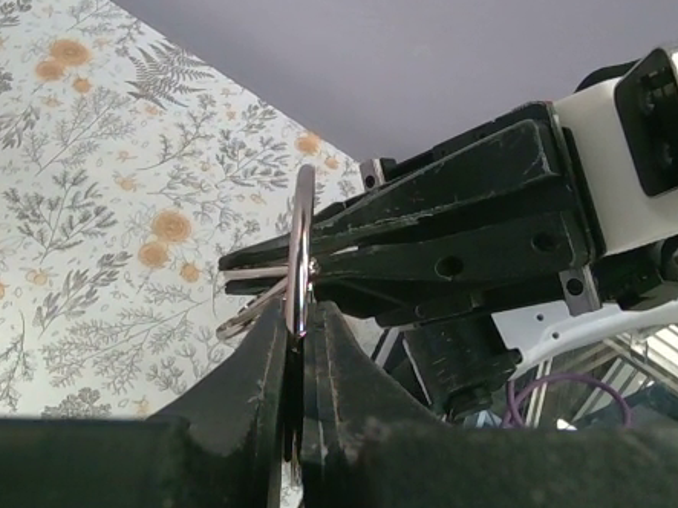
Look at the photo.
1. What's the camera depth reading for the surface at [345, 236]? I need it in millimeters.
215
2. I want to know how far the surface at [39, 9] is from the camera. I need it in millimeters.
693
3. What's the depth to the surface at [172, 325]? I need it in millimeters.
541
4. Which is the closer of the two, the surface at [146, 25] or the surface at [657, 158]?
surface at [657, 158]
5. What depth would a depth sensor at the camera report for the surface at [424, 52]? I need it in millimeters.
698
6. Give the depth of the surface at [305, 141] relative to the camera. I need it in millimeters.
751
7. Estimate, in the real 3D scene, the distance from the surface at [657, 158] to the surface at [424, 52]. I need it in millimeters.
545
